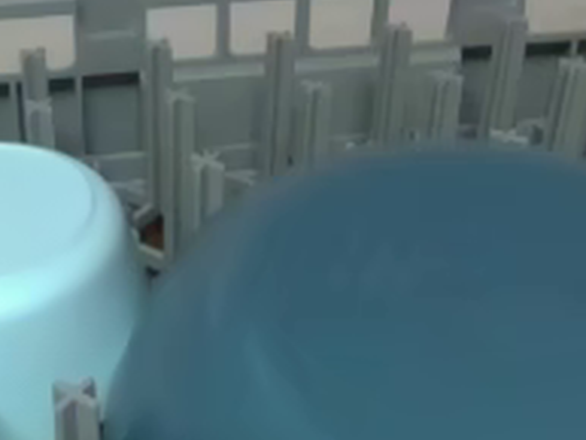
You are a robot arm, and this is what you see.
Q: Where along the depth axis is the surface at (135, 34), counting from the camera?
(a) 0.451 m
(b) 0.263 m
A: (a) 0.451 m
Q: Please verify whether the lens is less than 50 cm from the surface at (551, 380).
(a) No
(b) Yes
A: (b) Yes
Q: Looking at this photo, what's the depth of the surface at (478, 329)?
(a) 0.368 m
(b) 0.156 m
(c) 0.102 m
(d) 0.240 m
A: (d) 0.240 m
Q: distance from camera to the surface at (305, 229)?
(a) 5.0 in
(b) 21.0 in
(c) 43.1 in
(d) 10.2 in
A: (d) 10.2 in
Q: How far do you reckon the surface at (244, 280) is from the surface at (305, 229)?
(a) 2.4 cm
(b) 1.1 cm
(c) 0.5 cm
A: (a) 2.4 cm
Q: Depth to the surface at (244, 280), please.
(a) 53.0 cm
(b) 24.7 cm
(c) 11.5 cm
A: (b) 24.7 cm
